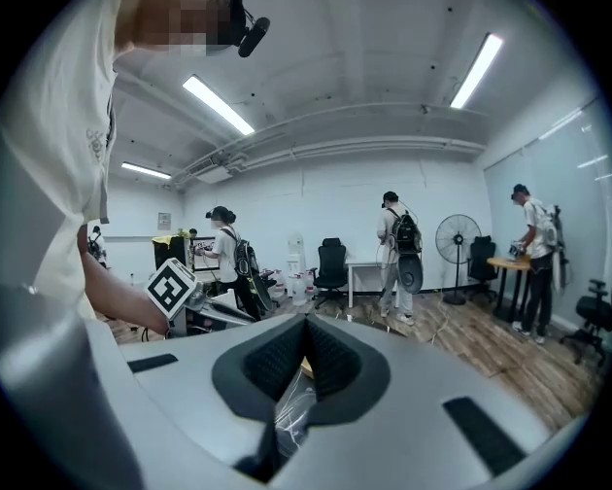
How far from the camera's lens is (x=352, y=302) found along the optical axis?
219.1cm

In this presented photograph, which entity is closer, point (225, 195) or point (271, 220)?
point (271, 220)

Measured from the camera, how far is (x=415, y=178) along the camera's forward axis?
2.26 m

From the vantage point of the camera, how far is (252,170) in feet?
10.73

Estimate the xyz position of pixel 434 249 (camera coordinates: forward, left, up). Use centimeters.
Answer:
(218.9, -236.1, -8.2)

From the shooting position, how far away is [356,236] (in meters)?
2.63

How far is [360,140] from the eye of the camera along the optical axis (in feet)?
6.62

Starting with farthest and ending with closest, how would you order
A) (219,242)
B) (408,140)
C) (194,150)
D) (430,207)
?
(194,150), (430,207), (408,140), (219,242)

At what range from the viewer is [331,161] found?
2724 mm

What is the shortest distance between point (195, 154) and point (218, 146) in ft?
3.05

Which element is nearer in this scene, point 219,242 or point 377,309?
point 219,242

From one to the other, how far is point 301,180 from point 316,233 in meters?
1.17

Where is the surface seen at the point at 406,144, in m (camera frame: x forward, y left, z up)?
(1.911, -1.705, 1.707)

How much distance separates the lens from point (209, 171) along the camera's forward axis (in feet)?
9.33

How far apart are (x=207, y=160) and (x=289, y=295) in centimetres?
334.5

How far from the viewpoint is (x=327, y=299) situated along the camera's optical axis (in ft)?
8.34

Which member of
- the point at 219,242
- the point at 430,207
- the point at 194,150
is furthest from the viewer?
the point at 194,150

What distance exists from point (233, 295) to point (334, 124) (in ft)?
11.03

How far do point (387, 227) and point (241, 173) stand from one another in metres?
3.54

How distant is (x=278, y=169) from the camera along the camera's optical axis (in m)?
3.06

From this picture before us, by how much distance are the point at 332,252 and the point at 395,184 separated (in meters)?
1.76

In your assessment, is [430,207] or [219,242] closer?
[219,242]

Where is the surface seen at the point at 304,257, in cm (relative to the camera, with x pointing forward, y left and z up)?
(290.9, 2.9, -24.2)
